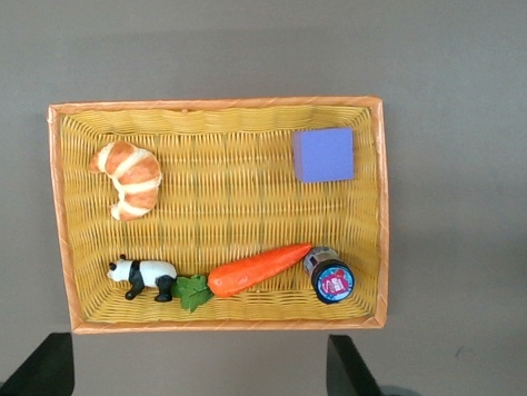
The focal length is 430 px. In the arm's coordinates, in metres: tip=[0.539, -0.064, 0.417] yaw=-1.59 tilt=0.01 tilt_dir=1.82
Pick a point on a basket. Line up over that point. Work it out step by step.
Basket: at (235, 203)
Spot straight below the gripper: (221, 215)
Gap right in the image ≈ 0.018 m
Gap up in the image ≈ 0.017 m
Image right, in the arm's axes = (cos(yaw), sin(yaw)) = (cos(-1.59), sin(-1.59)) = (-0.019, -1.000)
Image up, in the arm's axes = (-sin(yaw), cos(yaw)) = (1.000, -0.019)
Move = gap right × image right + gap up × image up = 0.018 × (-0.019, -1.000) + 0.017 × (1.000, -0.019) = (0.017, -0.018) m
Goal = tip + move = (0.539, -0.064) + (0.017, -0.018) = (0.556, -0.082) m
Length of the move = √(0.017² + (-0.018)²) = 0.025 m
Lined up before the move (within 0.02 m)? 0.025 ≥ 0.02, so no
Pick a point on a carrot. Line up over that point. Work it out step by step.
Carrot: at (231, 278)
Spot straight below the gripper: (221, 215)
Gap right in the image ≈ 0.011 m
Gap up in the image ≈ -0.077 m
Image right, in the arm's axes = (cos(yaw), sin(yaw)) = (cos(-1.59), sin(-1.59)) = (-0.019, -1.000)
Image up, in the arm's axes = (-sin(yaw), cos(yaw)) = (1.000, -0.019)
Move = gap right × image right + gap up × image up = 0.011 × (-0.019, -1.000) + (-0.077) × (1.000, -0.019) = (-0.077, -0.010) m
Goal = tip + move = (0.539, -0.064) + (-0.077, -0.010) = (0.462, -0.074) m
Length of the move = √((-0.077)² + (-0.010)²) = 0.078 m
Lined up before the move (within 0.02 m)? 0.078 ≥ 0.02, so no
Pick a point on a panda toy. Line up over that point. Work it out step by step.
Panda toy: at (158, 275)
Spot straight below the gripper: (221, 215)
Gap right in the image ≈ -0.084 m
Gap up in the image ≈ -0.072 m
Image right, in the arm's axes = (cos(yaw), sin(yaw)) = (cos(-1.59), sin(-1.59)) = (-0.019, -1.000)
Image up, in the arm's axes = (-sin(yaw), cos(yaw)) = (1.000, -0.019)
Move = gap right × image right + gap up × image up = -0.084 × (-0.019, -1.000) + (-0.072) × (1.000, -0.019) = (-0.070, 0.085) m
Goal = tip + move = (0.539, -0.064) + (-0.070, 0.085) = (0.469, 0.021) m
Length of the move = √((-0.070)² + 0.085²) = 0.110 m
Lined up before the move (within 0.02 m)? 0.110 ≥ 0.02, so no
